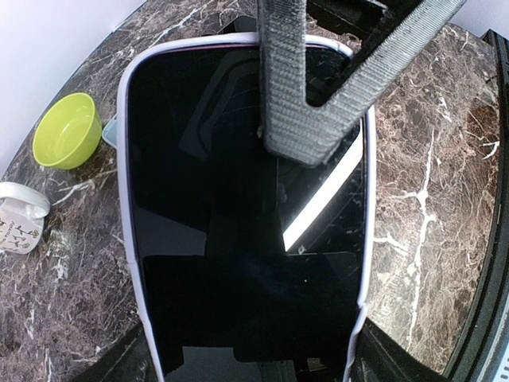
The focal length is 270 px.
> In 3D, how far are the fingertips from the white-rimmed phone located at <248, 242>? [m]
0.043 m
